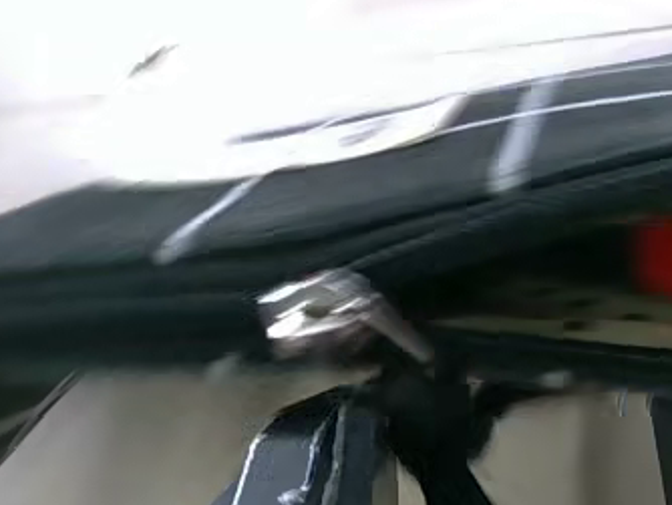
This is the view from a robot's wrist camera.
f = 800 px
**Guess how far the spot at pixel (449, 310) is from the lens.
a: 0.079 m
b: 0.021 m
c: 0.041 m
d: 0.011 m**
a

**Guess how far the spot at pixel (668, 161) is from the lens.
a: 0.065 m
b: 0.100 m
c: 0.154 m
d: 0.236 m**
a

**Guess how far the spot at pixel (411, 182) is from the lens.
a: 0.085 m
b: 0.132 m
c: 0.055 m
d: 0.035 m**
a

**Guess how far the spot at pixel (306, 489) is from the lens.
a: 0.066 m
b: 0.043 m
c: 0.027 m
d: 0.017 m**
a

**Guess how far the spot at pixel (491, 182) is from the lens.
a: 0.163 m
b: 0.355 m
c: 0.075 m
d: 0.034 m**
c

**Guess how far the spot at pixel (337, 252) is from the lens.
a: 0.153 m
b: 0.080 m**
b

